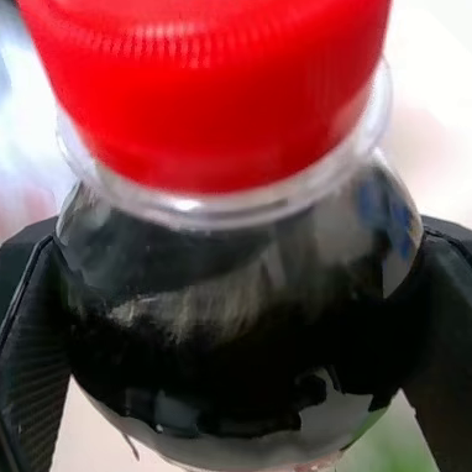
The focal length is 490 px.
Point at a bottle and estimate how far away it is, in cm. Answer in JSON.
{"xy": [240, 230], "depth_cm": 6.1}
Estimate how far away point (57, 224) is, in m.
0.078
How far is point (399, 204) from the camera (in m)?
0.069
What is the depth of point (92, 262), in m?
0.069
